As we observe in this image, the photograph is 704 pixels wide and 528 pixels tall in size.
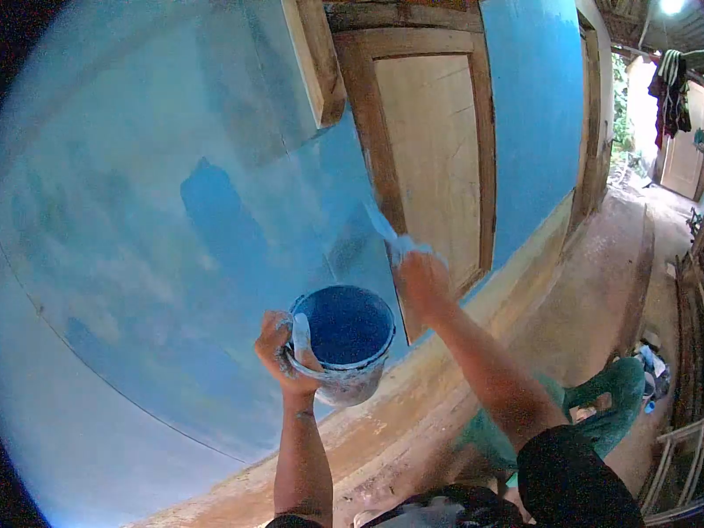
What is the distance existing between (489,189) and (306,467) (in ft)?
2.815

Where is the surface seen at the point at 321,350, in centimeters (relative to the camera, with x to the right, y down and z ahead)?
(-5.2, 14.0, 42.5)

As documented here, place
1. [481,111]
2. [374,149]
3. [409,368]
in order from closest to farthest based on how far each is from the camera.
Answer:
[374,149] < [481,111] < [409,368]

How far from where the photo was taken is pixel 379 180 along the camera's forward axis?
1.705ft

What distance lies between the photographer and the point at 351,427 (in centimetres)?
85.7

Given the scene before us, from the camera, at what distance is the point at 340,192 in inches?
18.68

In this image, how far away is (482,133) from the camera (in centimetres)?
63.0

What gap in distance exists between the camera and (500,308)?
47.90 inches

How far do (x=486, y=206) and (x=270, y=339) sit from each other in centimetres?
76.0

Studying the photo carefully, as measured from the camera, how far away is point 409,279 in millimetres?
403

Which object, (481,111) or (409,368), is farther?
(409,368)

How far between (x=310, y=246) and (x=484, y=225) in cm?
62.2

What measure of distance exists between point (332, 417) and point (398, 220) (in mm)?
625

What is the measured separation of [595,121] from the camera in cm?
132.6

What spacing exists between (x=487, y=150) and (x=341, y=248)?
0.535 meters

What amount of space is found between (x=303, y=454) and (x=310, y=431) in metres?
0.039

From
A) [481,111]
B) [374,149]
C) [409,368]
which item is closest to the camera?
[374,149]

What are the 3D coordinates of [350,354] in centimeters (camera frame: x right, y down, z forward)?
(-0.4, 15.1, 43.7)

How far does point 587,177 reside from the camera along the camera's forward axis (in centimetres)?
162.2

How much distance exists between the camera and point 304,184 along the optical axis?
436 millimetres

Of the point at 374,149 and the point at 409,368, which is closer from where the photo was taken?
the point at 374,149

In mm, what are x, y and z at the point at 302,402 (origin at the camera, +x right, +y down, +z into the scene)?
(-69, 181, 319)
